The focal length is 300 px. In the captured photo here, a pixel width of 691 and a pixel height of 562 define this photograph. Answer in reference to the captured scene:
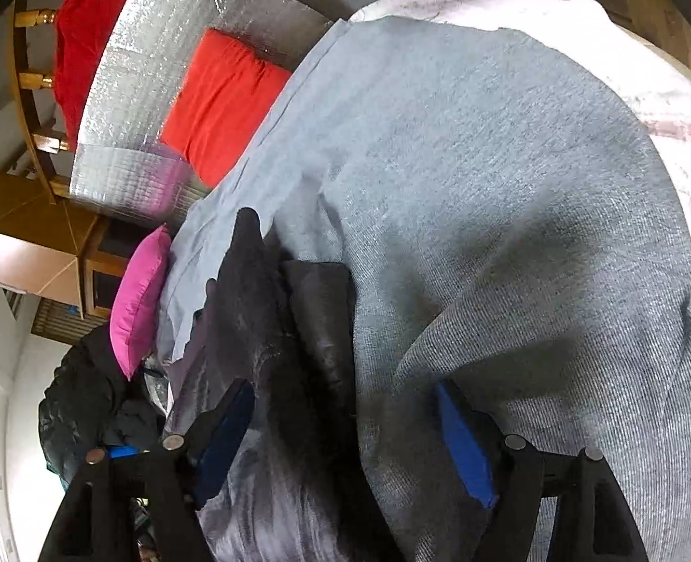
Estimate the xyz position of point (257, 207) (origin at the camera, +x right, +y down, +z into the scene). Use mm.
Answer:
(-119, -101, 384)

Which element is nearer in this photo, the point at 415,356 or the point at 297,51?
the point at 415,356

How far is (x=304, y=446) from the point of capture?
4.74 inches

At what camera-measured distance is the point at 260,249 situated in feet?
0.76

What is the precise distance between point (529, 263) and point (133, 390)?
1095 millimetres

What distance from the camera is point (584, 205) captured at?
0.270 feet

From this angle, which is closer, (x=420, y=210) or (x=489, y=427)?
(x=489, y=427)

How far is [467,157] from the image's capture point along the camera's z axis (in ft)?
0.46

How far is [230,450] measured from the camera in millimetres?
86

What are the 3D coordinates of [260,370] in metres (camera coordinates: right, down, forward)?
(-0.047, 0.049, 0.153)

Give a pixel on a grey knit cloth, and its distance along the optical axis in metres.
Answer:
(504, 178), 0.118 metres

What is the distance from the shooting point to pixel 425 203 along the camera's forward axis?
156mm

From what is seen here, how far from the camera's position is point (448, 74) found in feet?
0.54

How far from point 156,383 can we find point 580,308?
1.06 meters

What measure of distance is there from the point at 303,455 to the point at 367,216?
0.481 ft

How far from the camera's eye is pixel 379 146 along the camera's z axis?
20.3cm

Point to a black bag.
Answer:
(89,396)

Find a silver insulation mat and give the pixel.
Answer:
(157, 82)

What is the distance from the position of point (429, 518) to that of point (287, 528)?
0.06 meters

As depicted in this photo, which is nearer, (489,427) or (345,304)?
(489,427)
